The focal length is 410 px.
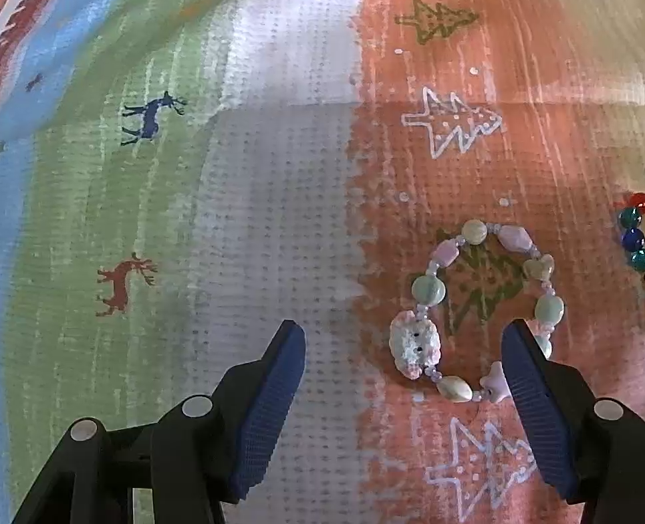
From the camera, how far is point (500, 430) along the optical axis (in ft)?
0.402

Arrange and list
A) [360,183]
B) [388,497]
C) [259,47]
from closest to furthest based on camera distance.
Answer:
1. [388,497]
2. [360,183]
3. [259,47]

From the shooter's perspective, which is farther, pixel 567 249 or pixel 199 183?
pixel 199 183

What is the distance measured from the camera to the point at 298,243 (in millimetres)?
151

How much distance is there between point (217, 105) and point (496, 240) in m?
0.134

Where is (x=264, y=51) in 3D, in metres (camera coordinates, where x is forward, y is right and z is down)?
(0.180, -0.032, -0.101)

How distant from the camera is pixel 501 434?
122mm

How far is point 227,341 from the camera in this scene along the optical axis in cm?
14.5

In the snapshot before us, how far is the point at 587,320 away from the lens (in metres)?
0.126

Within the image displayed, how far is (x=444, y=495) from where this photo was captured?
119mm

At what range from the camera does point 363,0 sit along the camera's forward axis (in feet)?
0.596

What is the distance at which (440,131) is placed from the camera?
0.155 m

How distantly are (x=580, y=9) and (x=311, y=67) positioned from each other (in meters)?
0.153

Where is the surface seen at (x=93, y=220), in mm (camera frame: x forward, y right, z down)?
(171, -108, -17)

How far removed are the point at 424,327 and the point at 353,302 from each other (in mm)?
26

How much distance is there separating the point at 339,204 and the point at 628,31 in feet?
0.618

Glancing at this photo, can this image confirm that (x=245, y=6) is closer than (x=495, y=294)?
No

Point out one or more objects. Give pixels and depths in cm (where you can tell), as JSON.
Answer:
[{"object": "pale stone bracelet", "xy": [479, 309]}, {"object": "striped cloth", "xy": [262, 189], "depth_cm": 16.0}]
